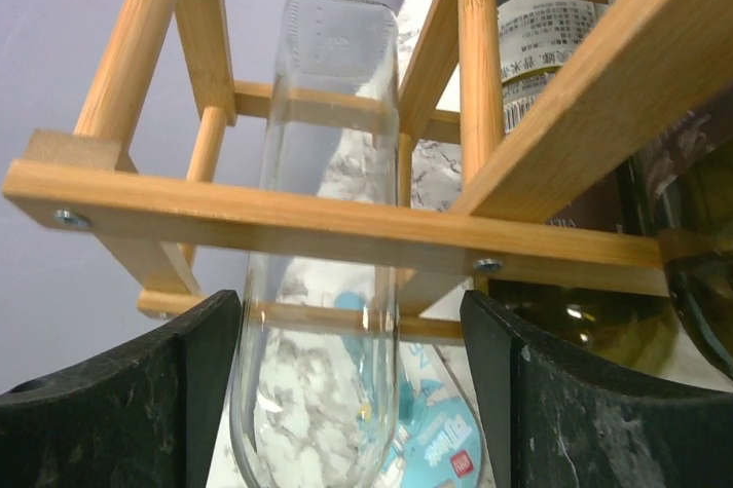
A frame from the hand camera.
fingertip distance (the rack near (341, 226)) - 5.2 centimetres.
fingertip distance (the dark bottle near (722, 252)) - 10.0 centimetres.
